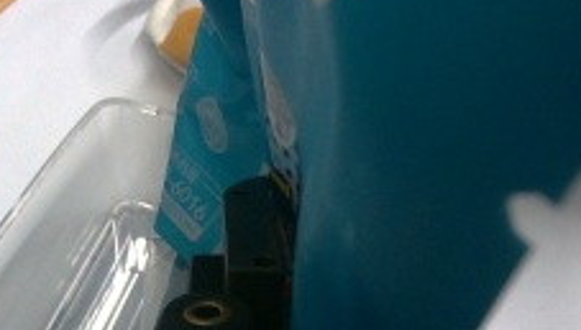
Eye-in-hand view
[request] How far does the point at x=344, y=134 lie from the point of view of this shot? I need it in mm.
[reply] 57
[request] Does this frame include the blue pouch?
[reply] yes
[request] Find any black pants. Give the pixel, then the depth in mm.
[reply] not in view
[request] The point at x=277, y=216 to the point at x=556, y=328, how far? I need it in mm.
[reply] 266
